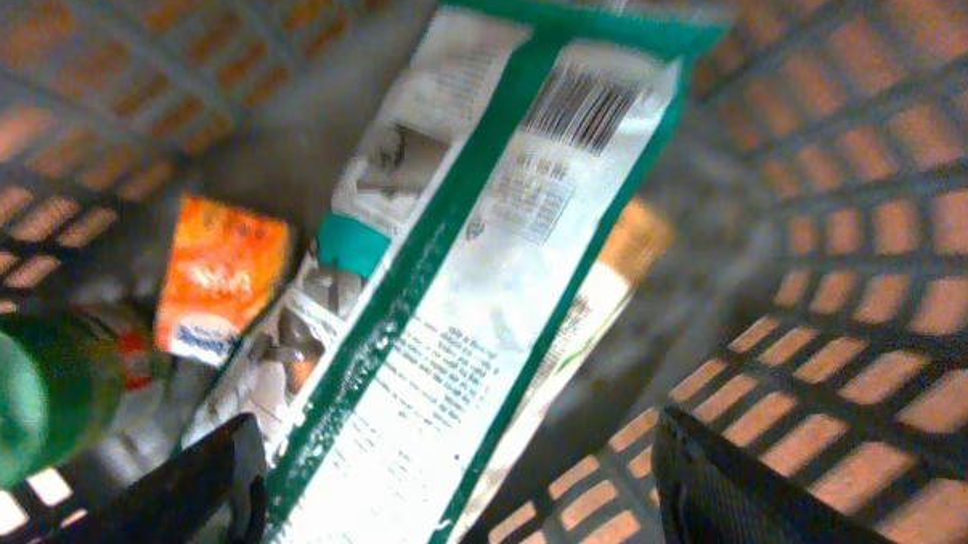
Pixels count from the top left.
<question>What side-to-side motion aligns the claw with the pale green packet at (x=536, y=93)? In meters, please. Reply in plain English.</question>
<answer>The arm's lateral step to align the jaws with the pale green packet at (x=536, y=93) is 0.028 meters to the right.</answer>
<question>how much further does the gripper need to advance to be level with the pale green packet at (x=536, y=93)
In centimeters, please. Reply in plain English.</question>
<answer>Measured along the approach axis, the fingertips are short of the pale green packet at (x=536, y=93) by 13.2 centimeters.</answer>
